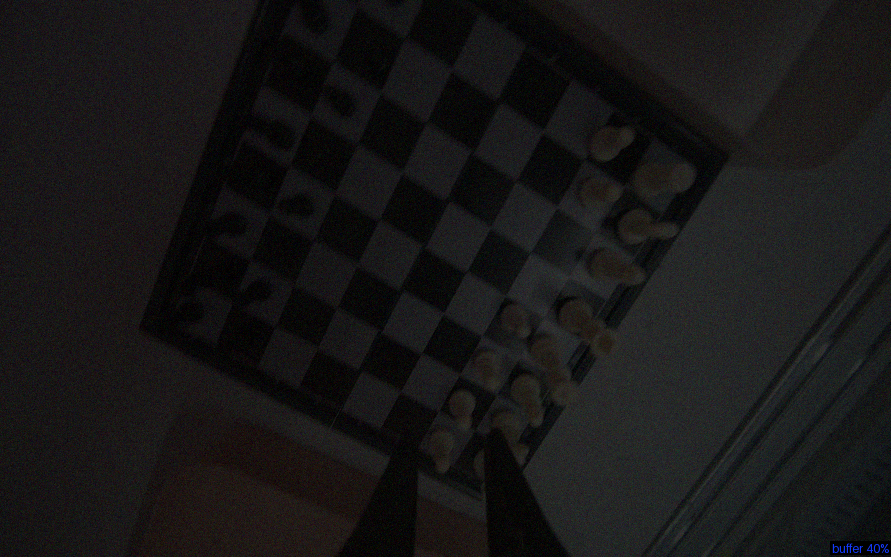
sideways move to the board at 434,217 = 0.5 centimeters left
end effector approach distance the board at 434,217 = 10.9 centimeters
